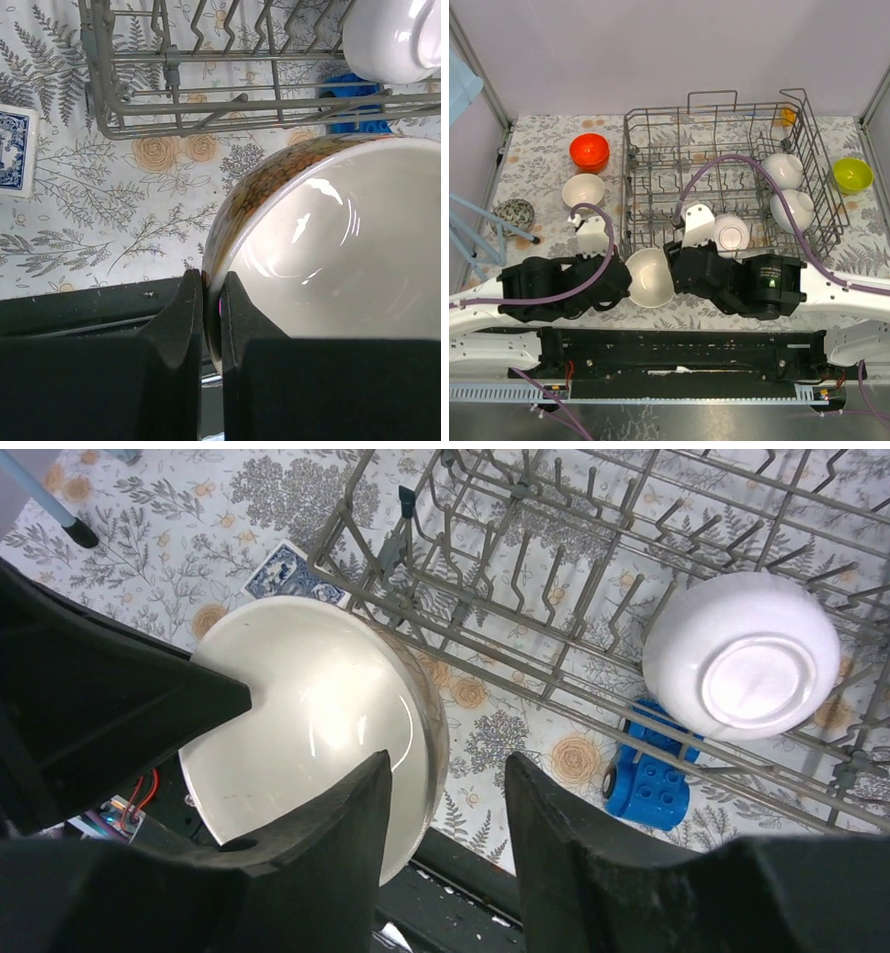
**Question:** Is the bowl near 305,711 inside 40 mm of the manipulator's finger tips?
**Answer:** no

